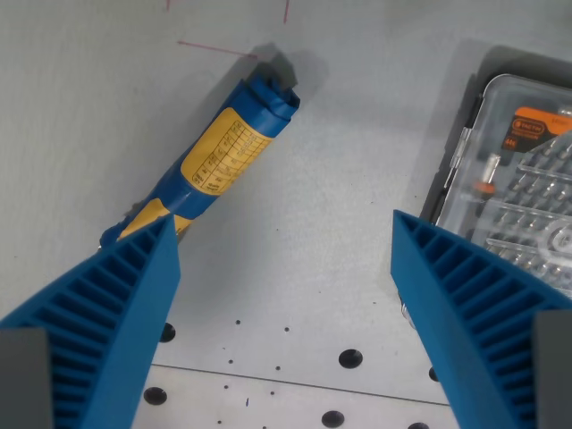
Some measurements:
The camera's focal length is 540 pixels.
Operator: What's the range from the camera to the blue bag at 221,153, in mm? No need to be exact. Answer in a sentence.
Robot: The estimated depth of the blue bag at 221,153 from the camera is 302 mm.
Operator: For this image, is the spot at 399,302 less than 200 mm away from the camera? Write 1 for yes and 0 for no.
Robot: 0
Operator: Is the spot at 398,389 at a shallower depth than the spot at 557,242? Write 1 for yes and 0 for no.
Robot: 0
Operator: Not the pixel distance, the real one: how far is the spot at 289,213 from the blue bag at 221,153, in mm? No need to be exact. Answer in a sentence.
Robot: A string stretched from the spot at 289,213 to the blue bag at 221,153 would measure 75 mm.
